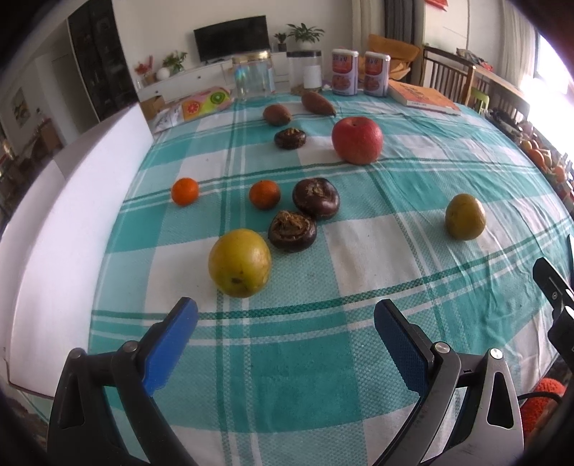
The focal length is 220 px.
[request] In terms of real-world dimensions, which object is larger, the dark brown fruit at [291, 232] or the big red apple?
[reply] The big red apple
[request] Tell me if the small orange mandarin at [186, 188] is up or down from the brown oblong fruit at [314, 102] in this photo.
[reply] Down
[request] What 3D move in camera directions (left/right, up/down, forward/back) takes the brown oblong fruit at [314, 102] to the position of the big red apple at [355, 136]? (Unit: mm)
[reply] Right by 27 mm, then down by 135 mm, then back by 129 mm
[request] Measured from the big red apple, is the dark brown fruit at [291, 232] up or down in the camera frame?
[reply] Down
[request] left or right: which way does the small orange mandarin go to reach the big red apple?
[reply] Right
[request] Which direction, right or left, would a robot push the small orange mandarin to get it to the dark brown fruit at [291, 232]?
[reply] Right
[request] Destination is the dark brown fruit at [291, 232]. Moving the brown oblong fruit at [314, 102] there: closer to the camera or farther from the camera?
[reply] Closer
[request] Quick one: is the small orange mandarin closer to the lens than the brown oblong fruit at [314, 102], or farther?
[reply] Closer
